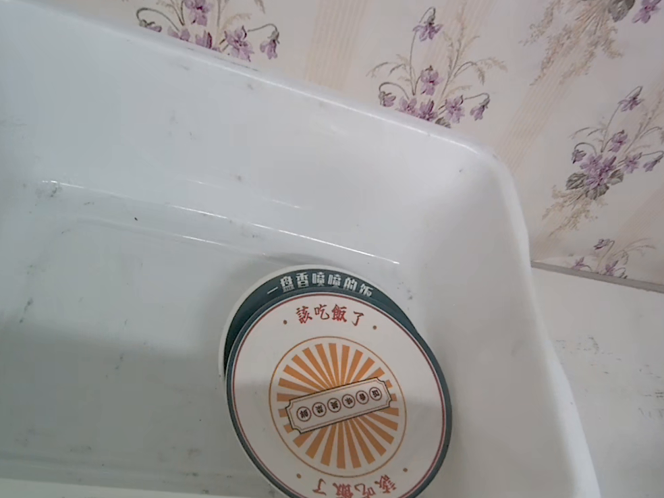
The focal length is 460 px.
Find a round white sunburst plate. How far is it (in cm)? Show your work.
Location: (339, 409)
Edges: (226, 388), (449, 408)
Size in the image = sqrt((449 - 226)**2 + (408 - 388)**2) = 224 px
Physical size ~ 17.7 cm
Depth = focal length * physical size / size in the image = 460 * 17.7 / 224 = 36.3 cm
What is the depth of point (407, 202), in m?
0.44
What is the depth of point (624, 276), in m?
0.67
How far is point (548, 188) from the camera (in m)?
0.54
